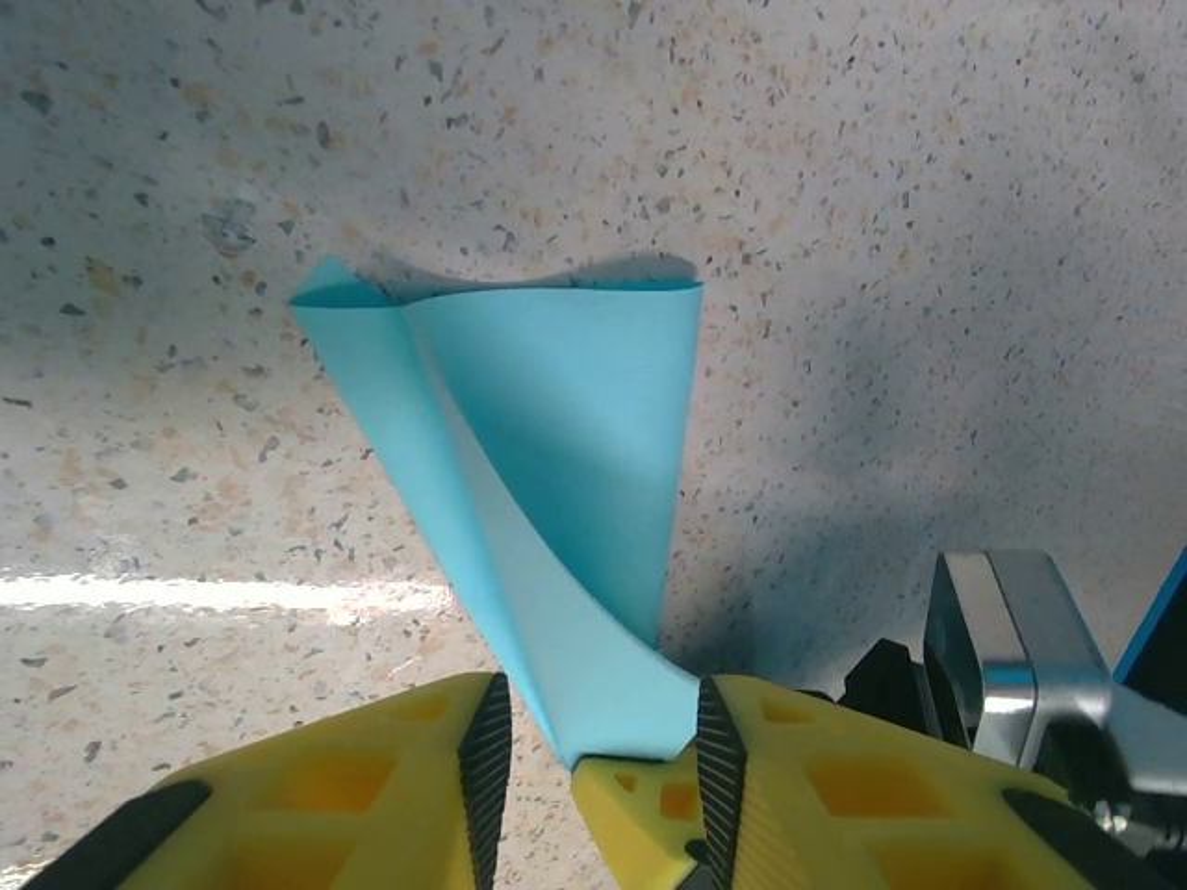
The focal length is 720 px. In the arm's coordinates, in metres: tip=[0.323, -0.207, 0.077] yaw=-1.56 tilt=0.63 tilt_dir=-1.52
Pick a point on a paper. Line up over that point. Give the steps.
Paper: pixel (522, 416)
Going straight down, the gripper lands at: (408, 503)
Gap right in the picture: about 0.026 m
Gap up in the picture: about 0.012 m
Picture right, in the arm's axes = (cos(yaw), sin(yaw)) = (cos(-1.56), sin(-1.56)) = (0.011, -1.000)
Picture up, in the arm's axes = (-sin(yaw), cos(yaw)) = (1.000, 0.011)
Move = gap right * picture right + gap up * picture up = 0.026 * (0.011, -1.000) + 0.012 * (1.000, 0.011) = (0.012, -0.026) m
Target = tip + move = (0.323, -0.207) + (0.012, -0.026) = (0.335, -0.233) m
Distance to move = sqrt(0.012^2 + (-0.026)^2) = 0.029 m
Lined up before moving (within 0.02 m)? 0.029 >= 0.02, so no
